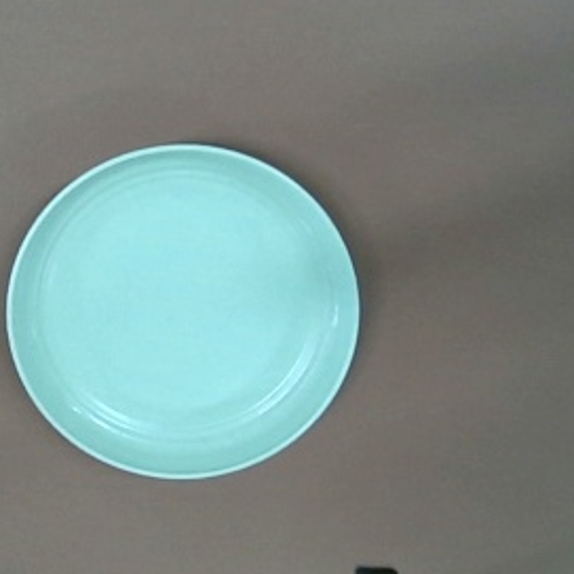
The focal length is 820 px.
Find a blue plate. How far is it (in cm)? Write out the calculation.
Location: (182, 296)
Edges: (7, 312), (357, 312)
Apparent span = 357 − 7 = 350 px
Actual span ≈ 19.8 cm
Distance = focal length × actual span ÷ apparent span = 820 × 19.8 ÷ 350 = 46.4 cm
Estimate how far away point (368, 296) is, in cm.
48.2
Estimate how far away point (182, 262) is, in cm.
47.1
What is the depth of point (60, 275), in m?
0.469
